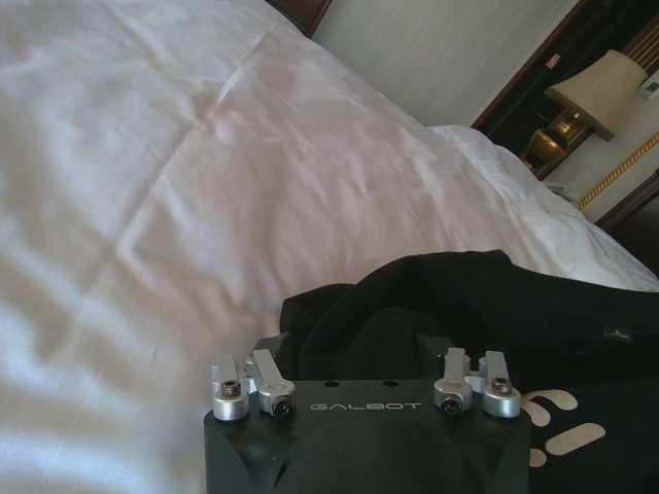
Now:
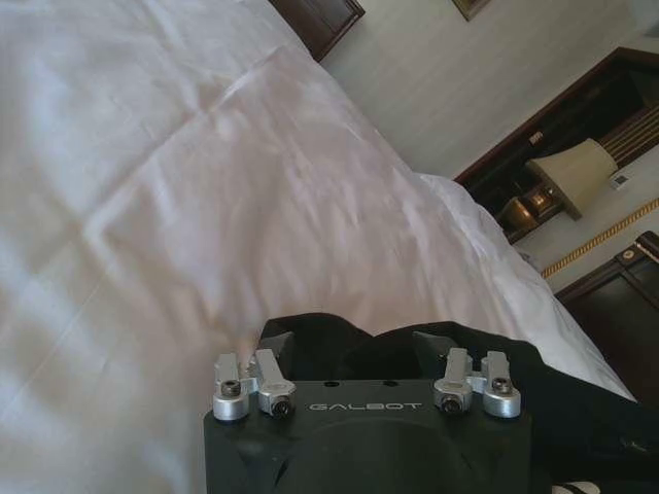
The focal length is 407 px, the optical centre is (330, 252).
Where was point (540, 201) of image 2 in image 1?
[566, 128]
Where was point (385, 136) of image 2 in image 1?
[394, 94]
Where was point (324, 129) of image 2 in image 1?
[323, 106]
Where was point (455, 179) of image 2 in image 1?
[473, 124]
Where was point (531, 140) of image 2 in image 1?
[549, 65]
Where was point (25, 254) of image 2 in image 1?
[75, 278]
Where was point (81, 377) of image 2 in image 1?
[137, 365]
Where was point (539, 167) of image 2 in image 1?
[559, 93]
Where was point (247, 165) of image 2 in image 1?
[249, 161]
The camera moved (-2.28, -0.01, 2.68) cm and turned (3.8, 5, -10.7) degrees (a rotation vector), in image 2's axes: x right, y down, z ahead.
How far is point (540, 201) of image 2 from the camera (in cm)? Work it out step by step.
In image 1: (566, 128)
Lens distortion: small
With the camera's turn undone = (566, 128) rotated by (-3.8, -5, 10.7) degrees = (533, 202)
Parallax in x = 533 - 540 = -7 px, too small to triangulate
Estimated depth: about 226.9 cm
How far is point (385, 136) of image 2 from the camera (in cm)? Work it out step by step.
In image 1: (394, 94)
Lens distortion: small
With the camera's turn undone = (394, 94) rotated by (-3.8, -5, 10.7) degrees = (382, 137)
Parallax in x = 382 - 385 = -3 px, too small to triangulate
Estimated depth: about 333.2 cm
